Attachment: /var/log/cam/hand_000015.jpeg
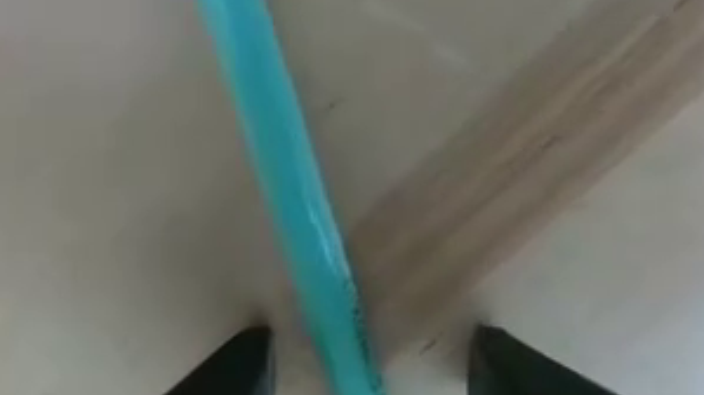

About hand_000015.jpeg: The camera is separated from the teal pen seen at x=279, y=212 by 10.1 centimeters.
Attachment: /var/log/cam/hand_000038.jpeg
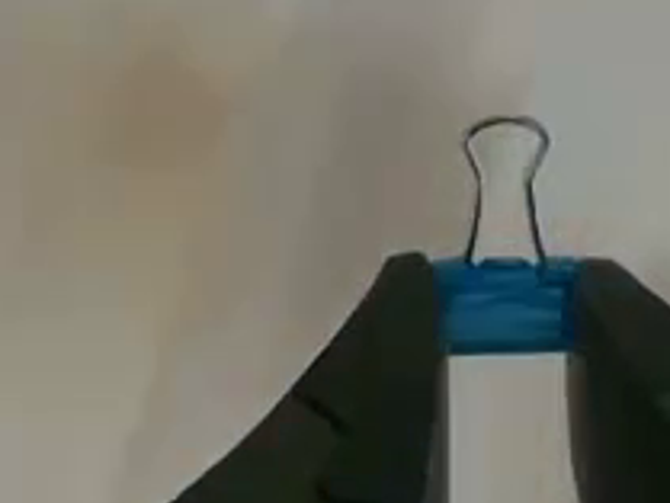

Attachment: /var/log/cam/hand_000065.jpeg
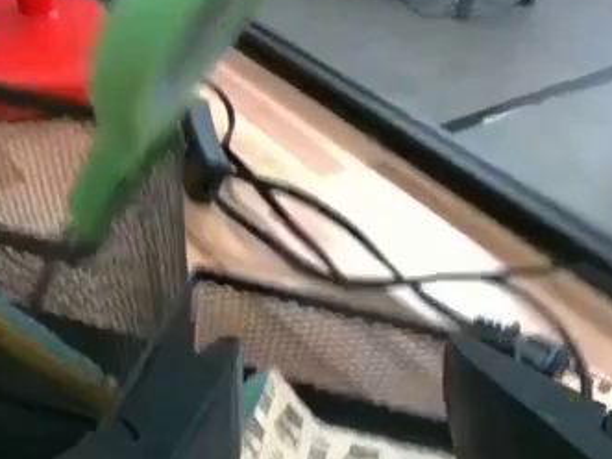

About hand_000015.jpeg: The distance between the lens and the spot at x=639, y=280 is 10.8 centimeters.
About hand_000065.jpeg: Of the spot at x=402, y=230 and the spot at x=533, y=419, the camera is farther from the spot at x=402, y=230.
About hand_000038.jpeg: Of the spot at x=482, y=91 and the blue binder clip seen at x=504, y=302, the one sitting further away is the spot at x=482, y=91.
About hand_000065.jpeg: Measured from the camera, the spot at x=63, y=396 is 16.7 centimeters away.
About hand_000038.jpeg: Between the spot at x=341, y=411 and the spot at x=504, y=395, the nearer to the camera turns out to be the spot at x=341, y=411.
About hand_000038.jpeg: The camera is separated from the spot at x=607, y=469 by 8.9 centimeters.
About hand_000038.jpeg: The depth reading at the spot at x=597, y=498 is 9.2 centimeters.
